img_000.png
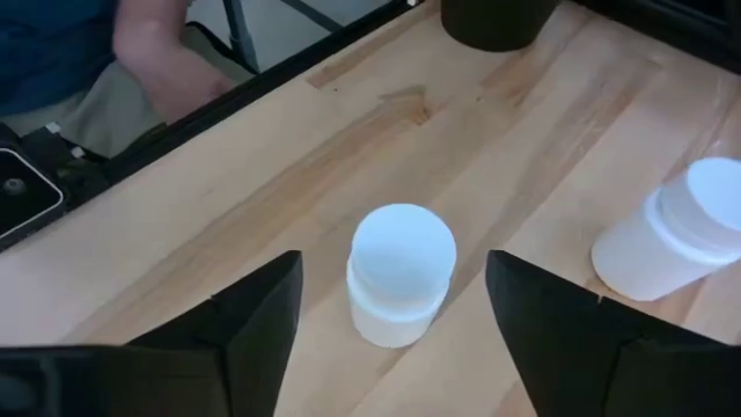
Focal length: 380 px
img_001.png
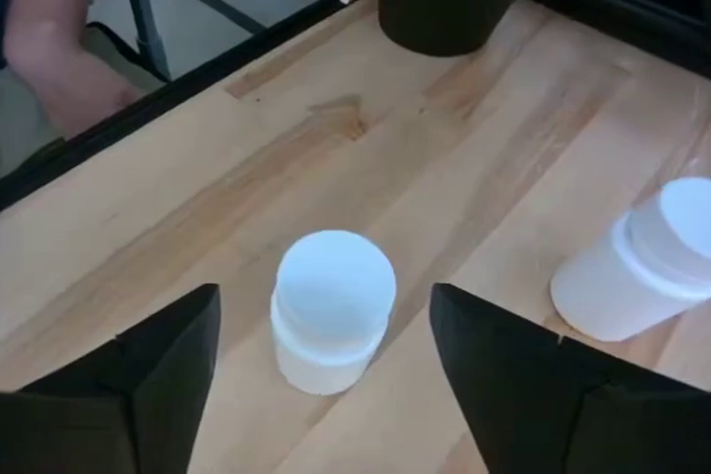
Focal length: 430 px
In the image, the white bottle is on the right.
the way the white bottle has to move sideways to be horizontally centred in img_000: left.
